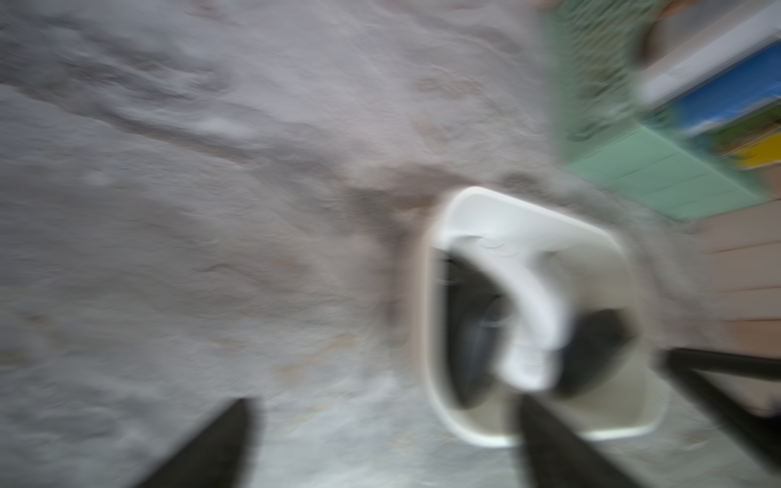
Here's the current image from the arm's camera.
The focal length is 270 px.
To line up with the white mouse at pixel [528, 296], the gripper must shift right.
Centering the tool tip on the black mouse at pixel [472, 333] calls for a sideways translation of 5.9 centimetres right.
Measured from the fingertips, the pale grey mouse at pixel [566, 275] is 25.1 centimetres away.
